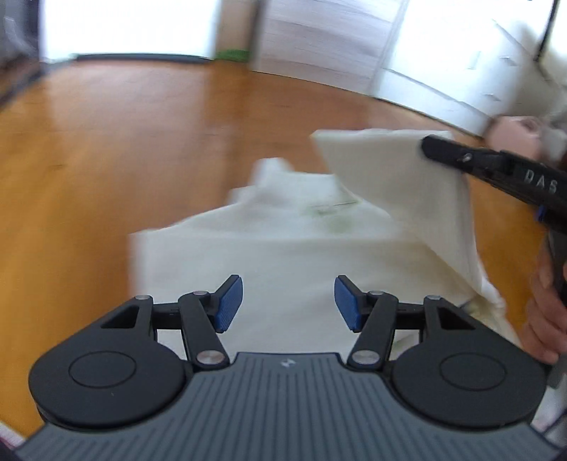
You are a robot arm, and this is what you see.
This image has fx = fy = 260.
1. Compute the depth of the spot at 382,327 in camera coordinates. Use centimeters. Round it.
about 7 cm
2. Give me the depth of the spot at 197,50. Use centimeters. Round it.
about 75 cm
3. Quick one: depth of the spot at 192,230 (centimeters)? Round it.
about 30 cm
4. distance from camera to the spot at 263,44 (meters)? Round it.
about 0.72 m
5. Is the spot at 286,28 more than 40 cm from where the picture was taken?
yes
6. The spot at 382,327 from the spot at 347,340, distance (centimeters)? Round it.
about 19 cm
